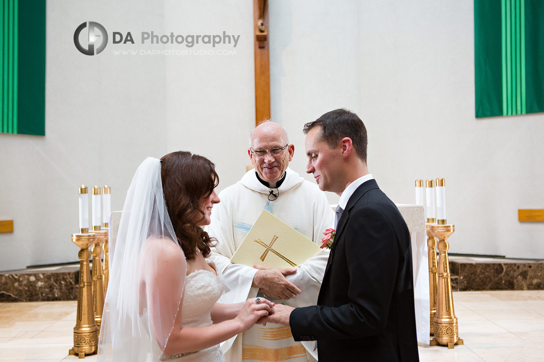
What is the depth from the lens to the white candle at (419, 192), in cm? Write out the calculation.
Edges: (419, 179), (419, 205)
Actual size parallel to the image plane ≈ 28.2 cm
Size in pixels = 205 − 179 = 26 px
Focal length ≈ 470 px
Distance = focal length × actual size / size in pixels = 470 × 28.2 / 26 = 509.8 cm
